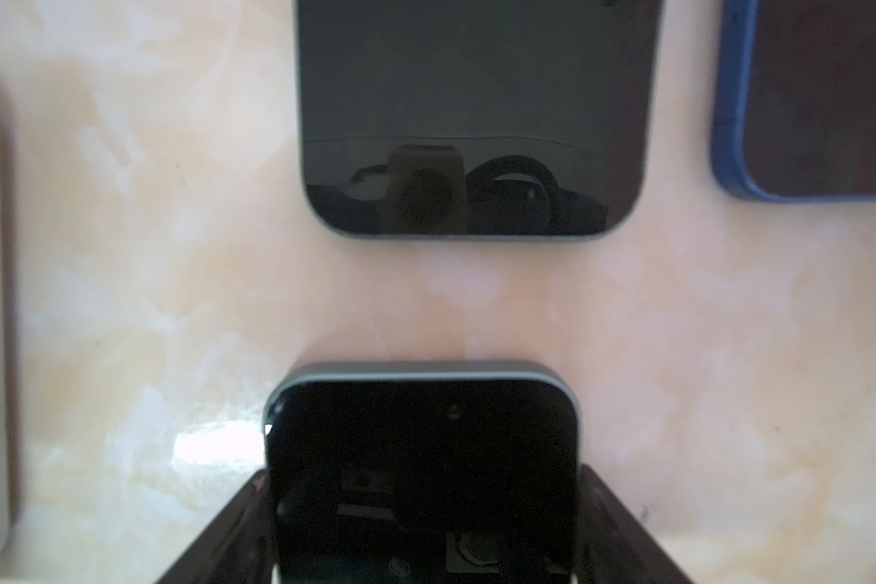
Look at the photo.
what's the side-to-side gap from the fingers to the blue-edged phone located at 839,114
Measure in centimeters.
right: 7.7 centimeters
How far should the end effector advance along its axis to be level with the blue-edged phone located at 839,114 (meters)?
0.011 meters
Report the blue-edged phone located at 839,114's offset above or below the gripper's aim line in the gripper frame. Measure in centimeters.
up: 8.1 centimeters
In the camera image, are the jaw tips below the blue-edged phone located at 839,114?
yes
